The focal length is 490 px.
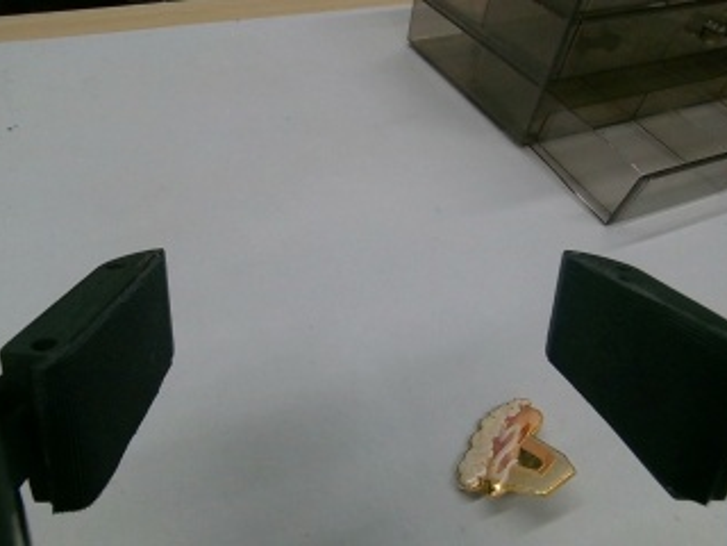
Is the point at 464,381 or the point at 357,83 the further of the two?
the point at 357,83

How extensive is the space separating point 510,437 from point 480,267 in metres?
0.08

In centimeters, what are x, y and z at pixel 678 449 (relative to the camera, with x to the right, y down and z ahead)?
(4.9, 2.7, 8.0)

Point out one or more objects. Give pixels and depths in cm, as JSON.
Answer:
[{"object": "trinket", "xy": [512, 449], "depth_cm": 15.8}]

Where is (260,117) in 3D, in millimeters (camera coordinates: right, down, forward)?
(-60, -90, 280)

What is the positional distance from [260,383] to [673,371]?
0.13 metres

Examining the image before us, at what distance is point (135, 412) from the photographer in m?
0.08

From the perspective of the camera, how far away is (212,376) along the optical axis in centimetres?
17.2

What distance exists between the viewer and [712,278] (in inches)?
9.09

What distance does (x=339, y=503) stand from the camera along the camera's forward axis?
0.491 feet

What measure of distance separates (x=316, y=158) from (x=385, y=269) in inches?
3.25

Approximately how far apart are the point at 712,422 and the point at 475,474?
0.09 metres

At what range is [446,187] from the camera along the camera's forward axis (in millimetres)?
254

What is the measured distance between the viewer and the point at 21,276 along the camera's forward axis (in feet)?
0.62

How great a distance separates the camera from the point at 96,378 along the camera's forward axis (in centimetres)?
7.0

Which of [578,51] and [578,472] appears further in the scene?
[578,51]

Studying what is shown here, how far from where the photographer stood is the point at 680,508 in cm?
16.2

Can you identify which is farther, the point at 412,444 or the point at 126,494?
the point at 412,444
